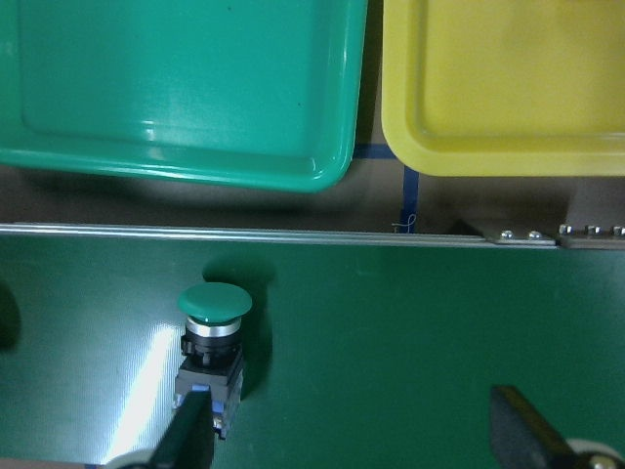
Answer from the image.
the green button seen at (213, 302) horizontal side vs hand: left
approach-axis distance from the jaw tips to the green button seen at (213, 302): 79 millimeters
